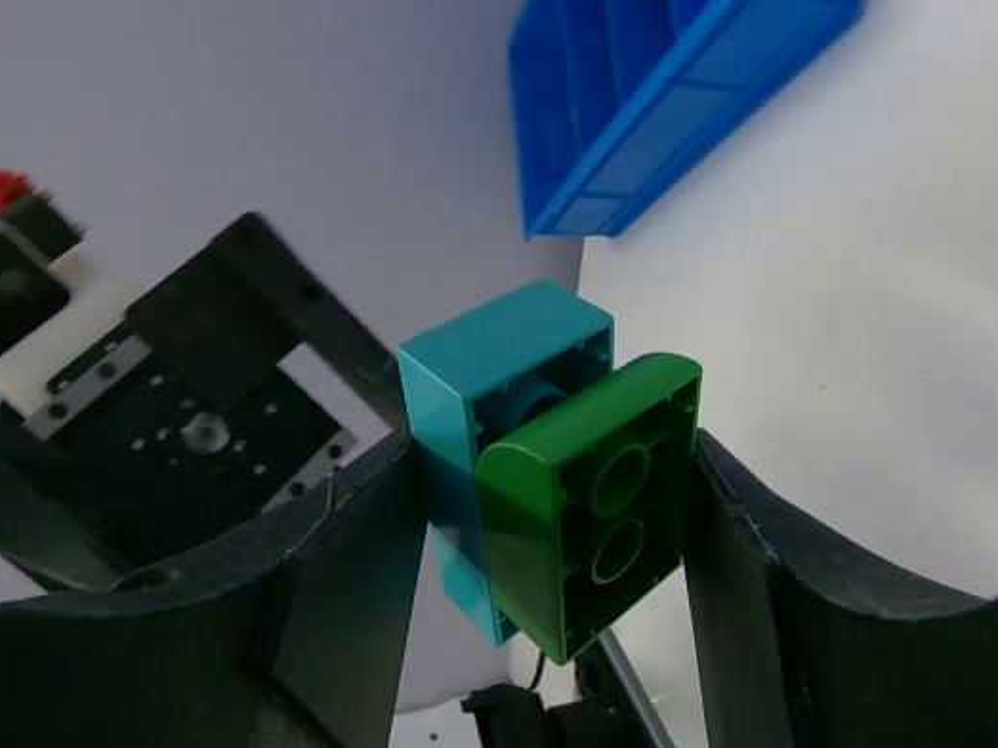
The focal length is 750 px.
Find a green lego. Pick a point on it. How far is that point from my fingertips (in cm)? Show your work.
Where the fingertips would meet: at (555, 440), depth ≈ 14.9 cm
Green lego: at (586, 485), depth ≈ 10.9 cm
Forward = object depth − fingertip depth = 10.9 − 14.9 = -4.0 cm
Right of the fingertips ≈ 0.6 cm
Down from the fingertips ≈ 0.2 cm
Total distance = √(forward² + right² + down²) = √((-4.0)² + 0.6² + 0.2²) = 4.0 cm
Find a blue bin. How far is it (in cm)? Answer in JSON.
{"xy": [649, 35], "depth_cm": 53.9}
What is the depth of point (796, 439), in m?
0.45
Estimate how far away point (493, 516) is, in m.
0.12
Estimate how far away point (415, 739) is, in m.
0.58
